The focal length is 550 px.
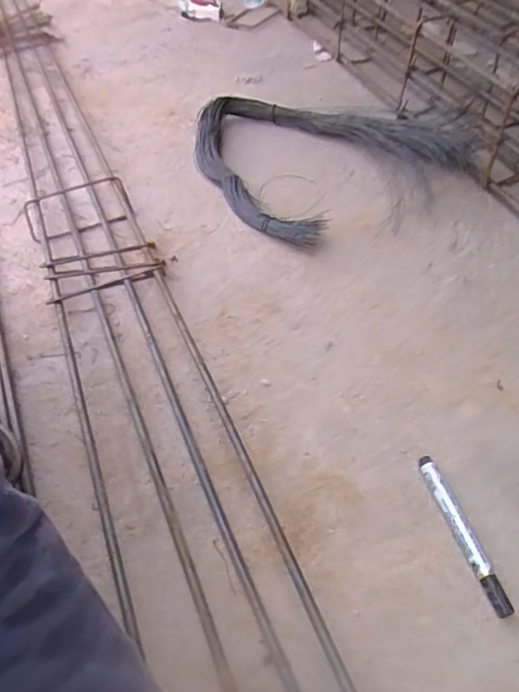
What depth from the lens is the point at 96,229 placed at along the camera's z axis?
0.810m

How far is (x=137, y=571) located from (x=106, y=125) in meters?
0.813

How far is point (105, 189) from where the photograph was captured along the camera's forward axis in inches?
33.18

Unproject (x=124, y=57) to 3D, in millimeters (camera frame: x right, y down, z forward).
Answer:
(-289, -615, 1180)

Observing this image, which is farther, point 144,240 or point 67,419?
point 144,240

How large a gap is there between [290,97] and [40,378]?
64.5 centimetres

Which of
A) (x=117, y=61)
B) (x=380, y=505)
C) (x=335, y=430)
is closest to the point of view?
(x=380, y=505)

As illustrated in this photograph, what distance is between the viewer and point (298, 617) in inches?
18.00

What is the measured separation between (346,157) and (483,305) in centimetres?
34.8

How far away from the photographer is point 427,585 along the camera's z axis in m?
0.467

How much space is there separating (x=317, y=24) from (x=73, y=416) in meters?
1.061

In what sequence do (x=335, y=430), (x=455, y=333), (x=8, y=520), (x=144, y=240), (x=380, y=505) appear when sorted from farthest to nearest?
(x=144, y=240), (x=455, y=333), (x=335, y=430), (x=380, y=505), (x=8, y=520)

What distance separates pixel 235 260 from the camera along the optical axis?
75.0cm

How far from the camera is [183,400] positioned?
610 millimetres

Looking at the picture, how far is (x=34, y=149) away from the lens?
959mm

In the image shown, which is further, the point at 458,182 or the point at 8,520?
the point at 458,182

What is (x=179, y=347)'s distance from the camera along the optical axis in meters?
0.654

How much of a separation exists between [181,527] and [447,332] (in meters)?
0.370

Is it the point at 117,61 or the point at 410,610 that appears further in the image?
the point at 117,61

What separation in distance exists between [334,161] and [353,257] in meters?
0.225

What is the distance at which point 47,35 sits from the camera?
1289 mm

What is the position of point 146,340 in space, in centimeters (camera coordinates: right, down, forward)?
(-13.3, -0.7, 65.0)

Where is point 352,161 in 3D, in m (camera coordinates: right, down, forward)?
(0.145, -0.288, 0.862)
